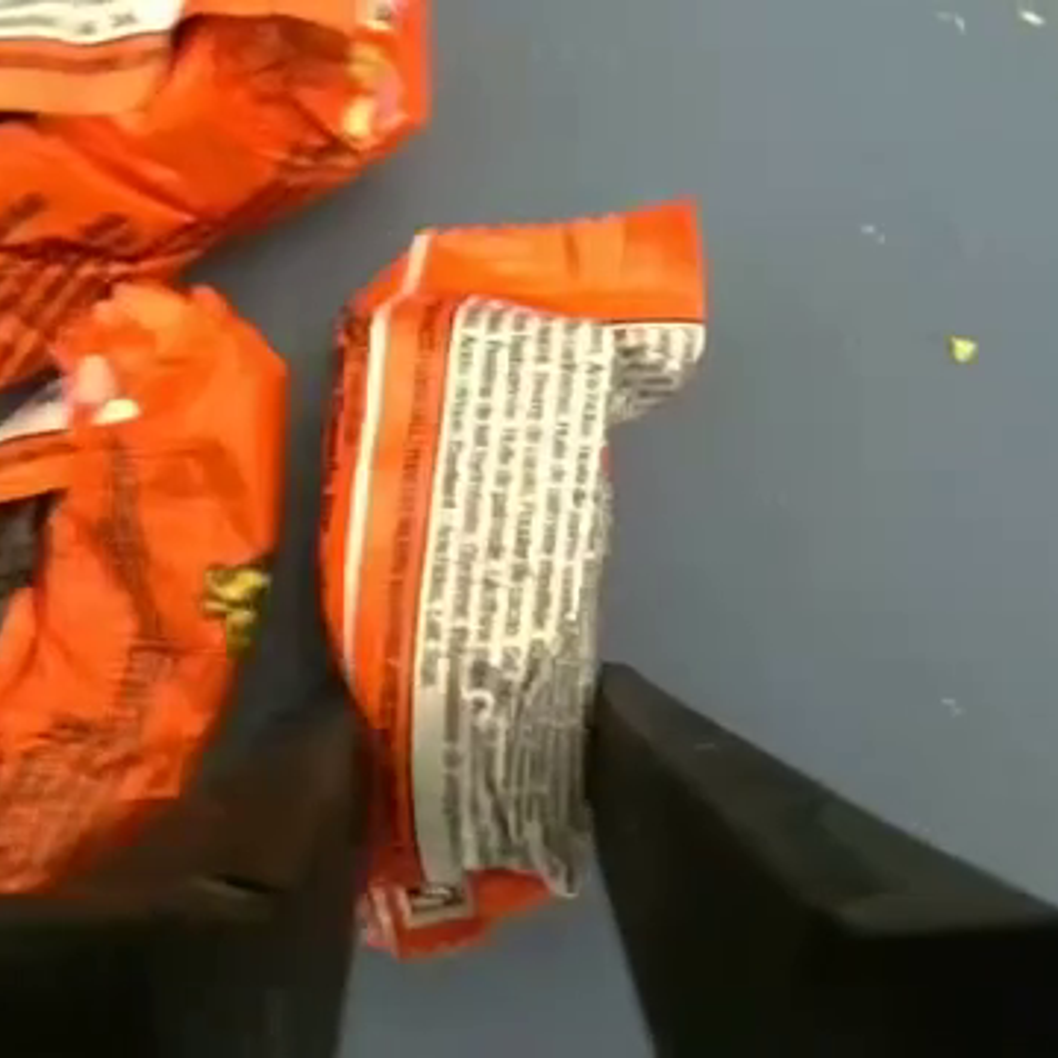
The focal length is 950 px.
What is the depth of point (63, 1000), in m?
0.035
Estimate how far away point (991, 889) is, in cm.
6.1
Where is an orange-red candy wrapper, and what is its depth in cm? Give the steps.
Location: (524, 336)
Endpoints: (447, 947), (537, 227)
Size in the image = √((537 - 447)² + (947 - 227)²) = 726 px
Real size ≈ 7.0 cm
Depth = focal length · real size / size in the image = 950 · 7.0 / 726 = 9.2 cm
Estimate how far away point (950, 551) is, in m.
0.112
